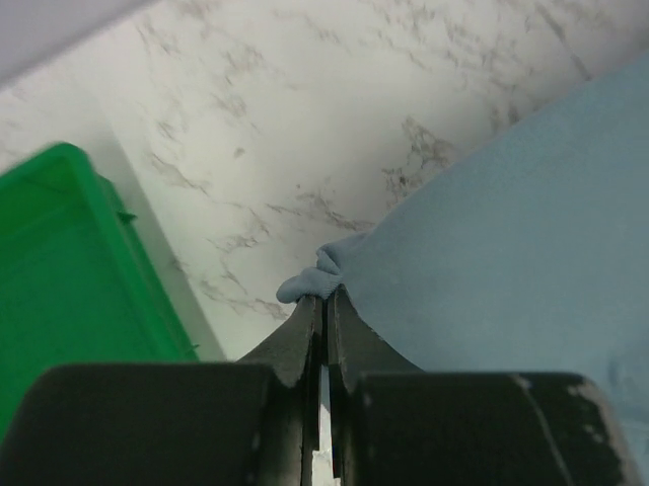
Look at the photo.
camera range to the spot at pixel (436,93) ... 34.5 cm.
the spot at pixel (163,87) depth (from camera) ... 36.2 cm.
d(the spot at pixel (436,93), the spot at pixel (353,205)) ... 12.2 cm.
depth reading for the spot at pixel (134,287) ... 28.3 cm.
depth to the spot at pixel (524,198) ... 21.8 cm.
